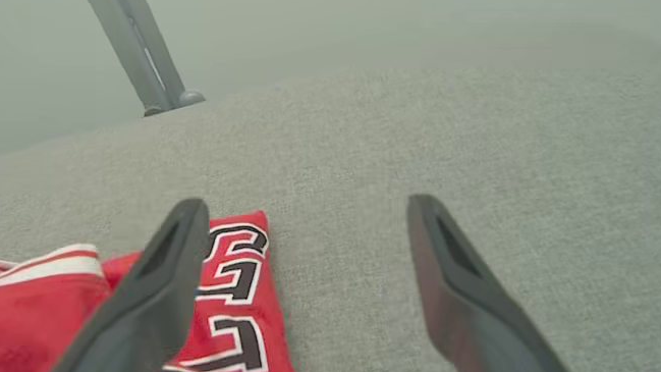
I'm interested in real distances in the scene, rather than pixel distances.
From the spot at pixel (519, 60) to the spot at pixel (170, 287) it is 15.1in.
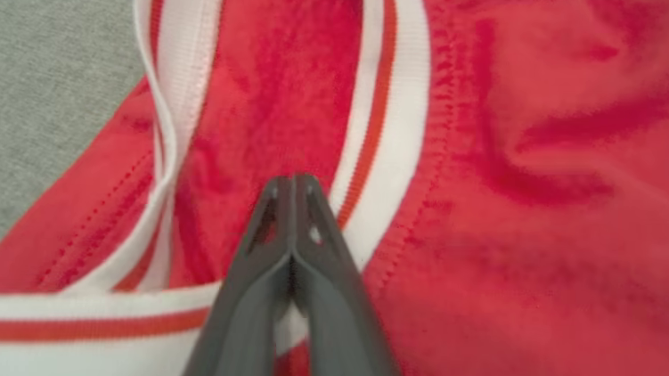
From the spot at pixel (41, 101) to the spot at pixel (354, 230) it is 4.5in.
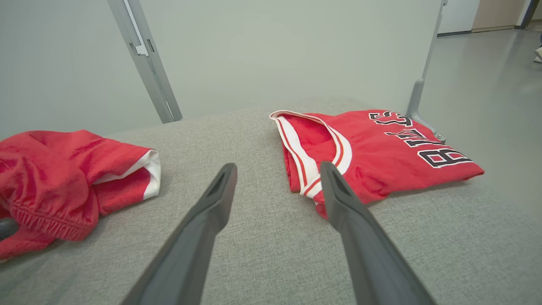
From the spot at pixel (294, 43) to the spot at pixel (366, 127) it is 20.9in.
